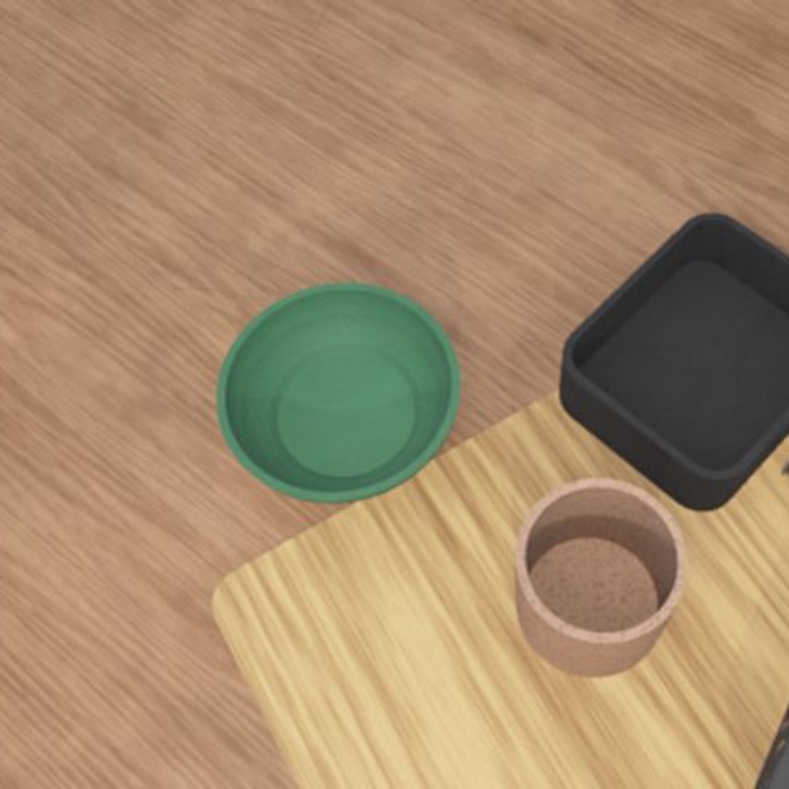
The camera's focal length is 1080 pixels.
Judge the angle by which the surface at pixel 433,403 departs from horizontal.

48°

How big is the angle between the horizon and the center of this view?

63°

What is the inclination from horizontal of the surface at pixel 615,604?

0°

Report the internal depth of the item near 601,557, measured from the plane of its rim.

0.049 m

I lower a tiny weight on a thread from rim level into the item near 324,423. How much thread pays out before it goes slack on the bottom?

0.023 m

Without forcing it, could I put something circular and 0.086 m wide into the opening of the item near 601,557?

no

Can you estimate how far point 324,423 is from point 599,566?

0.118 m

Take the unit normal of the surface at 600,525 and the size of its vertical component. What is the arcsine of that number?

1°

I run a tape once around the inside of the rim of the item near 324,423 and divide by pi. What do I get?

0.085 m

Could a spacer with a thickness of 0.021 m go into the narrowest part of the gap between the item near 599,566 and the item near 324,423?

yes

